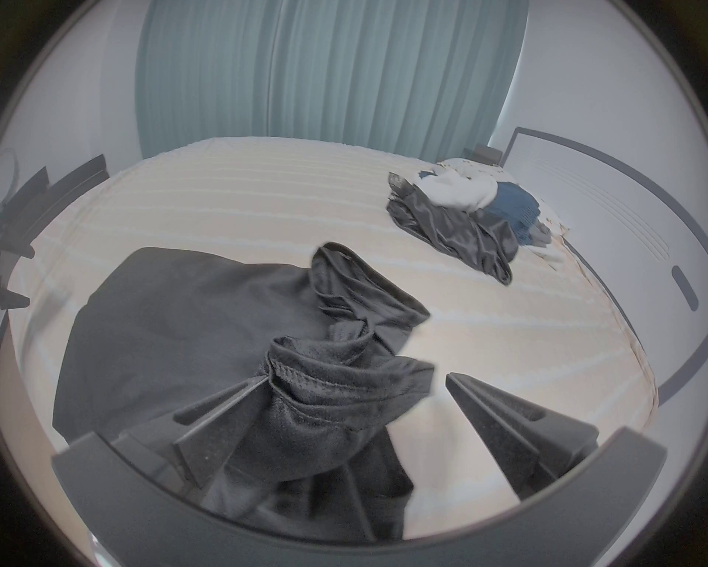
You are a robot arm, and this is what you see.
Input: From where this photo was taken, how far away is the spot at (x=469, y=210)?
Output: ~11.9 inches
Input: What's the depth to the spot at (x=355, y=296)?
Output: ~5.5 inches
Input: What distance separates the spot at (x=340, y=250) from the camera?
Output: ~5.9 inches
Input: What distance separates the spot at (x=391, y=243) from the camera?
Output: ~10.3 inches
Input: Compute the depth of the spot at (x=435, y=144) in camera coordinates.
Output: ~47.6 inches
